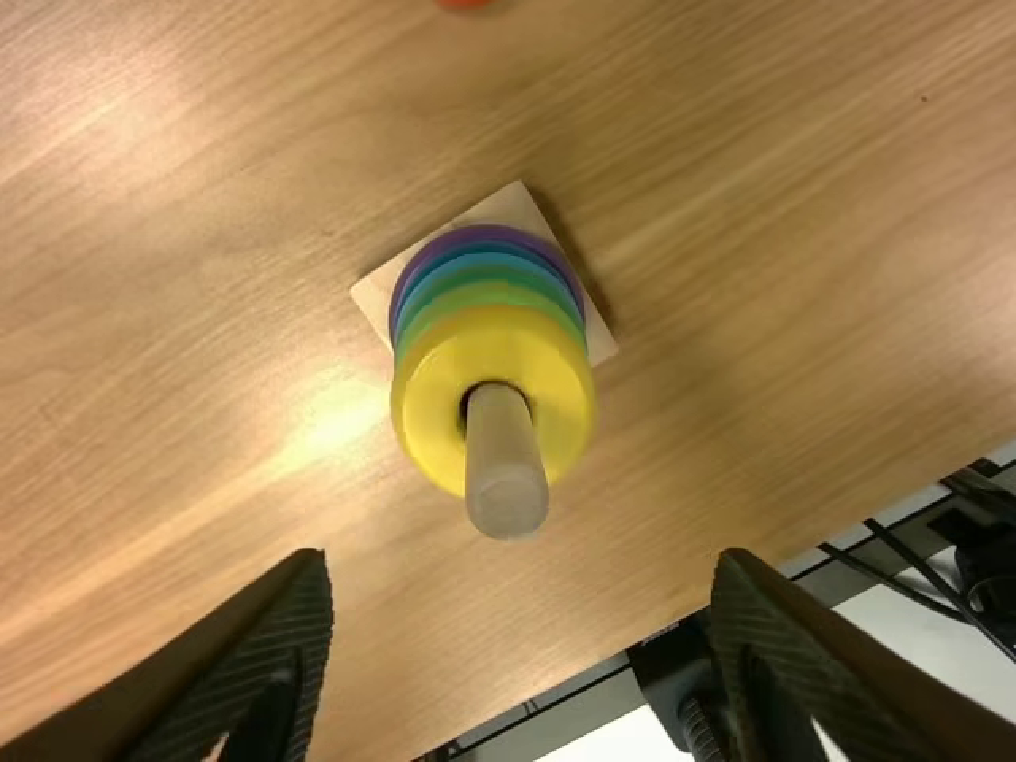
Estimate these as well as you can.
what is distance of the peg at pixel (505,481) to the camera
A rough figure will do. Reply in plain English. Close to 11 centimeters.
